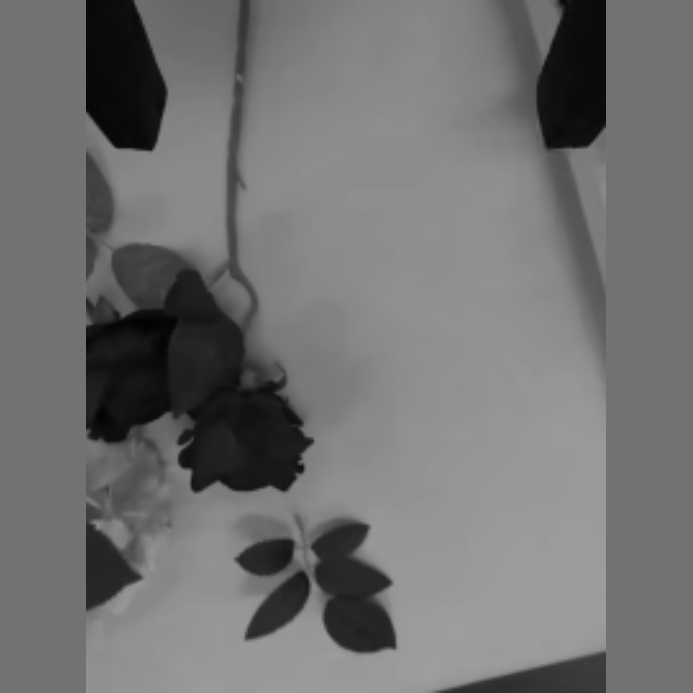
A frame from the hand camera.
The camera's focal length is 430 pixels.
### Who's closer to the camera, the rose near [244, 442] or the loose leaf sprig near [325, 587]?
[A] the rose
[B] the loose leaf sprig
A

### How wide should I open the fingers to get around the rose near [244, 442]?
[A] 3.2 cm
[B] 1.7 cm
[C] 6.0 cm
C

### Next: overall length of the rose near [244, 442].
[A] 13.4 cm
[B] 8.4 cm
B

